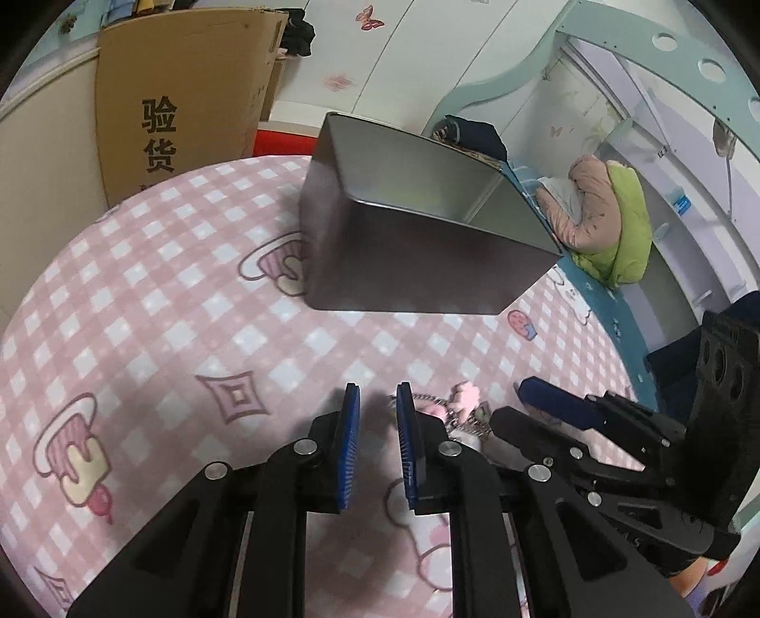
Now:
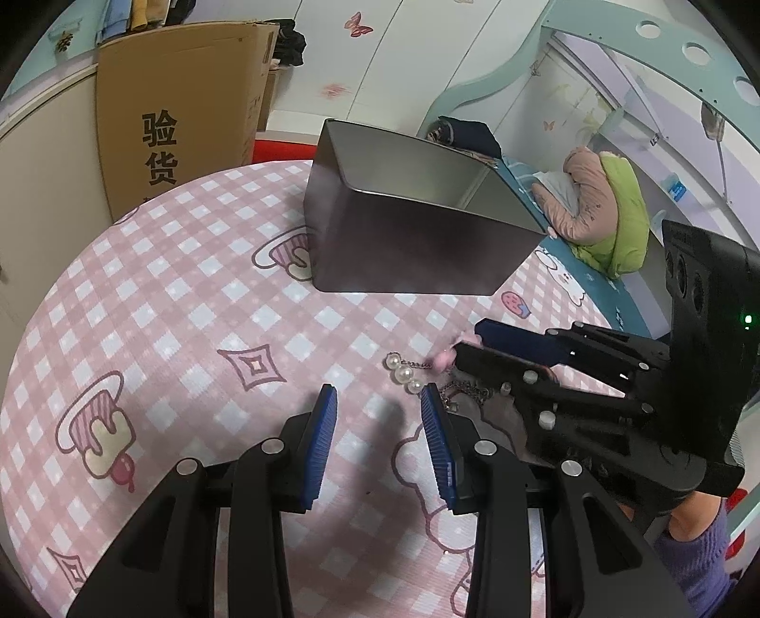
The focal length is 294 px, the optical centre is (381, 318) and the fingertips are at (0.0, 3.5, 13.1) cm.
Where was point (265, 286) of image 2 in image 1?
[250, 302]
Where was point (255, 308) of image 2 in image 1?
[238, 328]
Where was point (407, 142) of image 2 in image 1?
[412, 142]
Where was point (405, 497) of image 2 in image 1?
[397, 538]
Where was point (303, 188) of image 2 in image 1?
[299, 188]
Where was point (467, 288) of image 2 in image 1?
[473, 308]
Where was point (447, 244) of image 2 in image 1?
[453, 260]
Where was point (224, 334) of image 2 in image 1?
[203, 358]
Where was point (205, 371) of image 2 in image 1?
[182, 400]
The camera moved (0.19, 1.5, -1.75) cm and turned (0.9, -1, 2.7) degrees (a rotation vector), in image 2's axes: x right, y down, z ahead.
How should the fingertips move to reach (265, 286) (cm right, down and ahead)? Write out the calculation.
Same point in image 1: (250, 302)
Lens distortion: small
With the camera's turn undone = (250, 302) rotated by (-0.9, 1, -2.7) degrees = (256, 313)
Shift in y = 313 - 286 = 27 px
Pixels from centre = 313 - 318 = -5 px
Depth = (focal length * move down - pixels from centre * move ahead) / shift = (294 * 1.5 - (-5) * (-1.75)) / 27 = (441 - 8.75) / 27 = 432.25 / 27 = 16.0 cm
Right of the camera: about -6.7 cm
Down from the camera: about -1.9 cm
From the fingertips = (right, down, depth) - fingertips = (-6.7, -1.9, 16.0) - (0.0, 3.5, 13.1) = (-6.7, -5.4, 2.9) cm
Would closing now pinch that exact spot? no
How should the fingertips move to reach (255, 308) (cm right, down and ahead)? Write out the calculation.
Same point in image 1: (238, 328)
Lens distortion: small
With the camera's turn undone = (238, 328) rotated by (-0.9, 1, -2.7) degrees = (245, 339)
Shift in y = 339 - 308 = 31 px
Pixels from centre = 339 - 318 = 21 px
Depth = (focal length * move down - pixels from centre * move ahead) / shift = (294 * 1.5 - 21 * (-1.75)) / 31 = (441 - (-36.75)) / 31 = 477.75 / 31 = 15.4 cm
Right of the camera: about -7.1 cm
Down from the camera: about -0.6 cm
From the fingertips = (right, down, depth) - fingertips = (-7.1, -0.6, 15.4) - (0.0, 3.5, 13.1) = (-7.1, -4.1, 2.3) cm
Would closing now pinch that exact spot? no
